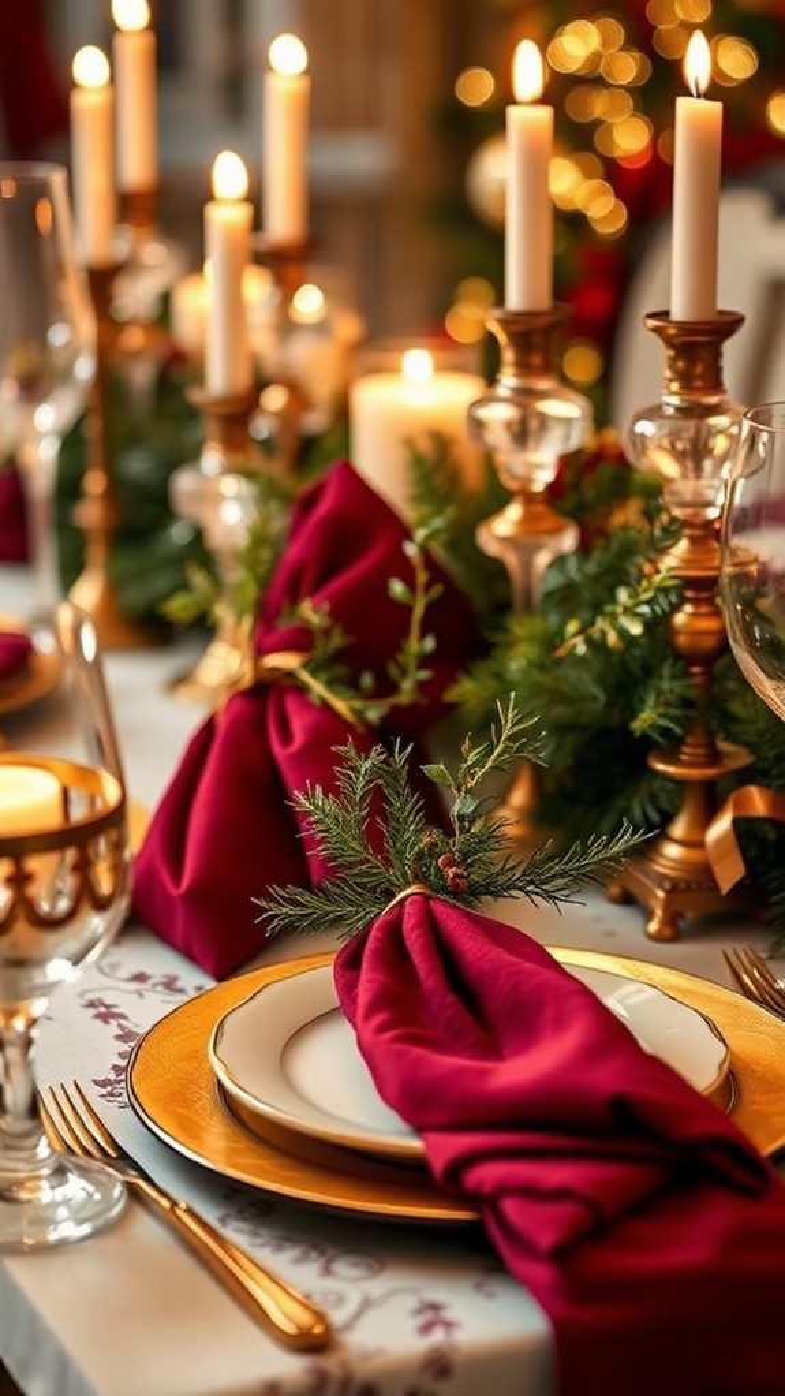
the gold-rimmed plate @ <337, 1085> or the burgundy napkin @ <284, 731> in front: gold-rimmed plate
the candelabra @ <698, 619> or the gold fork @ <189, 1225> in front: gold fork
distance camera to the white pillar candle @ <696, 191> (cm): 153
